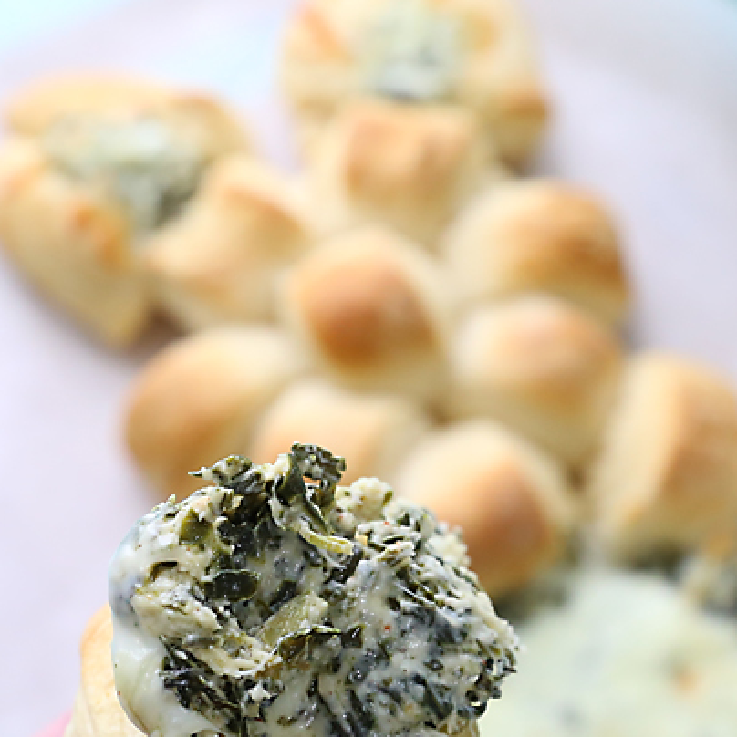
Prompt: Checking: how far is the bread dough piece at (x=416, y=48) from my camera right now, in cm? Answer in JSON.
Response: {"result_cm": 48.1}

